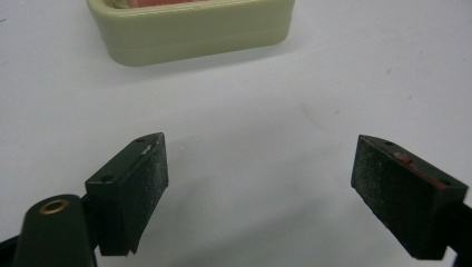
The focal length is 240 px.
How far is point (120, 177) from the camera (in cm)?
6.5
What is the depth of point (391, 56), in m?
0.169
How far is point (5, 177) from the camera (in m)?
0.111
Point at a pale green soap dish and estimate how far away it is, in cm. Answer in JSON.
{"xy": [161, 33], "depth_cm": 13.5}
